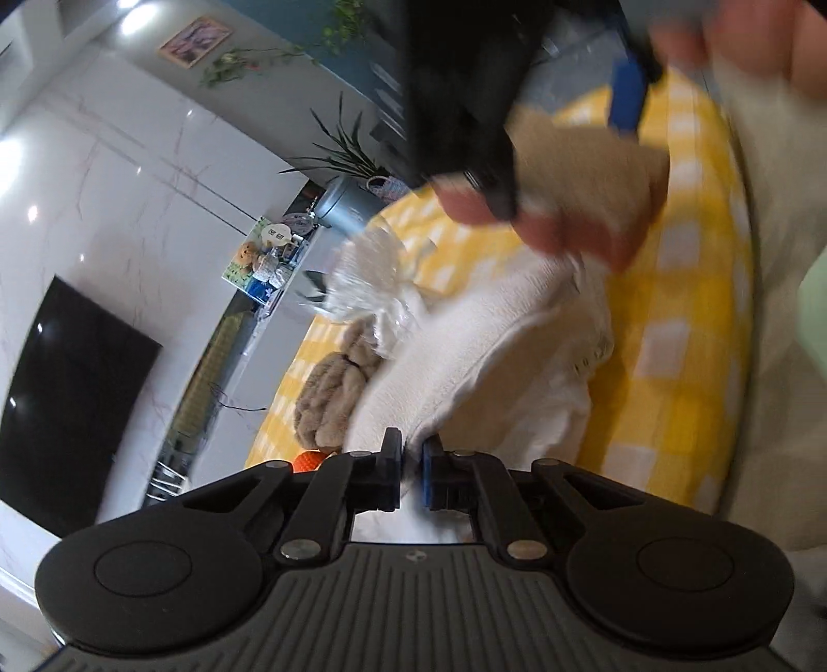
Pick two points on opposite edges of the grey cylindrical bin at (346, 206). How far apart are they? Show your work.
Actual size ≈ 20.9 cm
Opposite edges: (331, 227), (362, 188)
Size in the image = √((362 − 331)² + (227 − 188)²) = 50 px
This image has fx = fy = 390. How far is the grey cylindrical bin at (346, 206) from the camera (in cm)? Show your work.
Depth = focal length × actual size ÷ size in the image = 390 × 20.9 ÷ 50 = 163.0 cm
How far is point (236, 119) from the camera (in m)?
1.61
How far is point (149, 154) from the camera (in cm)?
138.0
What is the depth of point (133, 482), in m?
1.36
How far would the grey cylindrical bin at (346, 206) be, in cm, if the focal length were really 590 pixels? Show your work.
Depth = focal length × actual size ÷ size in the image = 590 × 20.9 ÷ 50 = 246.6 cm
